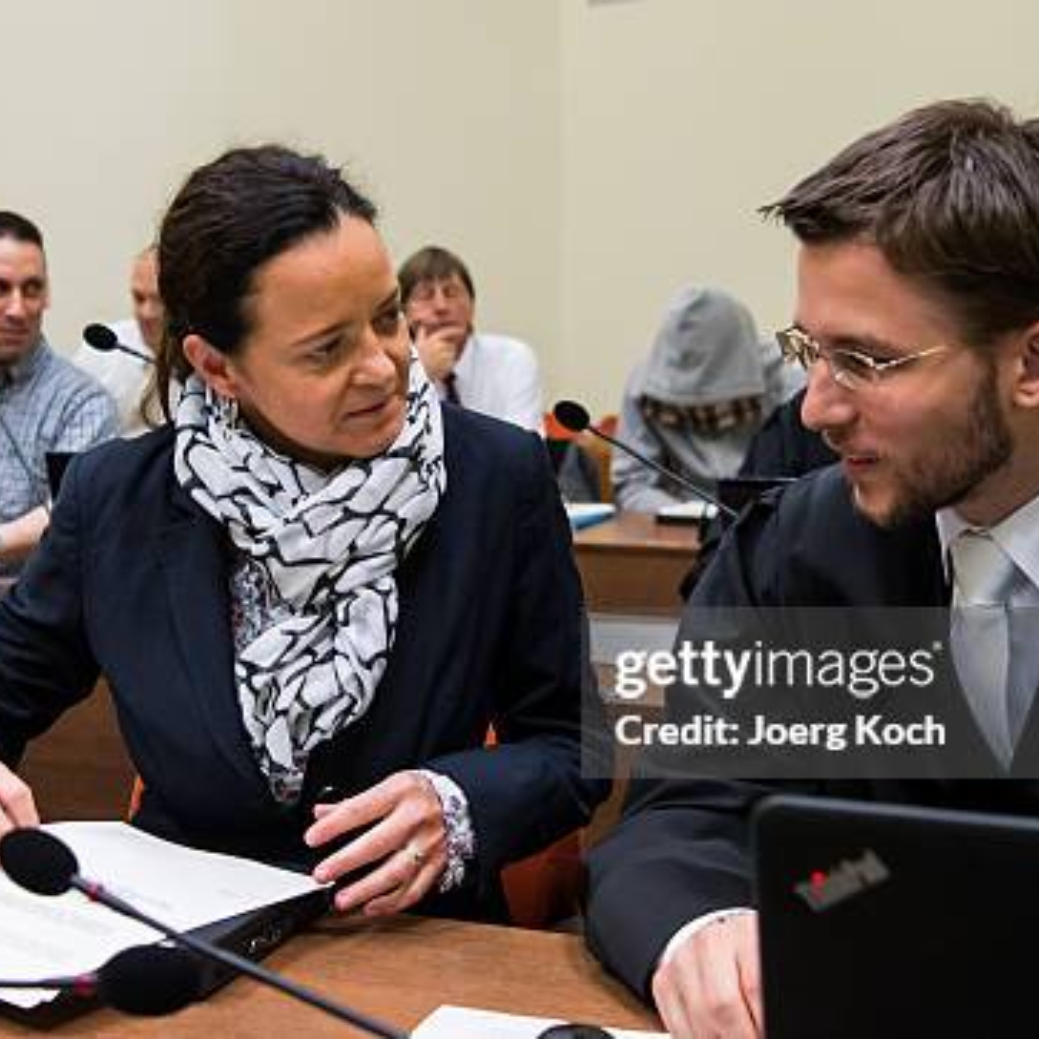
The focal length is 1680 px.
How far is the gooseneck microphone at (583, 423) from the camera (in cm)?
234.7
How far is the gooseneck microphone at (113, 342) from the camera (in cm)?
275.6
